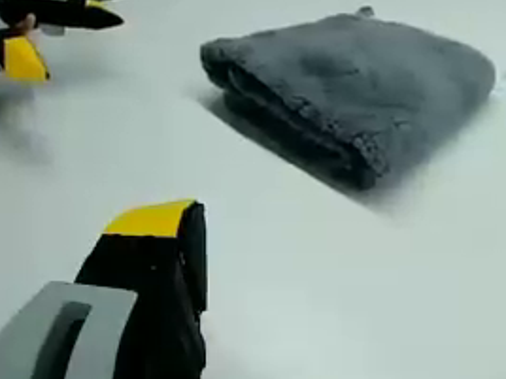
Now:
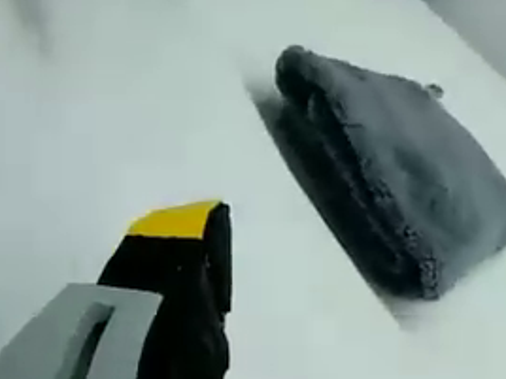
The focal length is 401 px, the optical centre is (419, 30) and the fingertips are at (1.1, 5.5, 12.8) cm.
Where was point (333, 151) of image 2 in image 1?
[262, 99]
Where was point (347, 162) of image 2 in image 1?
[273, 100]
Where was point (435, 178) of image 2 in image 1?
[343, 67]
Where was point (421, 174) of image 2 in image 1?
[329, 71]
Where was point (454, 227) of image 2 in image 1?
[380, 98]
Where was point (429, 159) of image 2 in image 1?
[336, 56]
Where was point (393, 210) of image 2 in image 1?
[314, 113]
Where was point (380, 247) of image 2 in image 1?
[326, 152]
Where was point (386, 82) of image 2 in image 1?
[304, 27]
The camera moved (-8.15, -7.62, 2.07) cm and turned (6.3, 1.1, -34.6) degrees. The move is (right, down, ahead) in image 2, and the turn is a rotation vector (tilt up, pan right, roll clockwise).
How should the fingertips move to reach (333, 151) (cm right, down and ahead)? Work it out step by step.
Match in image 1: (262, 99)
Lens distortion: too large to triangulate
Depth ≈ 24.2 cm
Right of the camera ≈ -5.5 cm
Down from the camera ≈ 7.7 cm
Offset = (right, down, depth) − fingertips = (-5.5, 7.7, 24.2) − (1.1, 5.5, 12.8) = (-6.6, 2.2, 11.4) cm
Between the fingers? no
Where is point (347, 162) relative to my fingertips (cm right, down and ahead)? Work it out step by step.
Match in image 1: (273, 100)
Lens distortion: too large to triangulate
Depth ≈ 23.5 cm
Right of the camera ≈ -4.5 cm
Down from the camera ≈ 8.1 cm
Offset = (right, down, depth) − fingertips = (-4.5, 8.1, 23.5) − (1.1, 5.5, 12.8) = (-5.6, 2.6, 10.7) cm
Between the fingers? no
